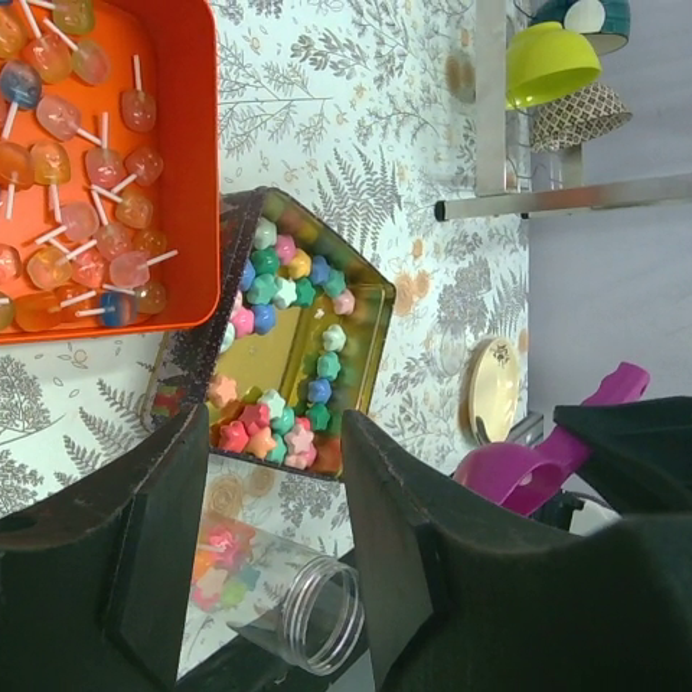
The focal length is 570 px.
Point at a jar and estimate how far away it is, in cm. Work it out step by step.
Position in the image: (287, 597)
Opposite edges: (254, 641), (294, 543)
Apparent size = √((294 − 254)² + (641 − 543)²) = 106 px
Physical size ≈ 6.0 cm
Depth = focal length × physical size / apparent size = 570 × 6.0 / 106 = 32.3 cm
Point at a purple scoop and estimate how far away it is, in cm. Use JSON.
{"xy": [518, 476], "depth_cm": 30.9}
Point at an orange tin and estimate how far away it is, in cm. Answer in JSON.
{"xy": [172, 35], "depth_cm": 32.0}
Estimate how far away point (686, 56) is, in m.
0.710
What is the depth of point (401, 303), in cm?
58.2
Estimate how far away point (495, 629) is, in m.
0.052
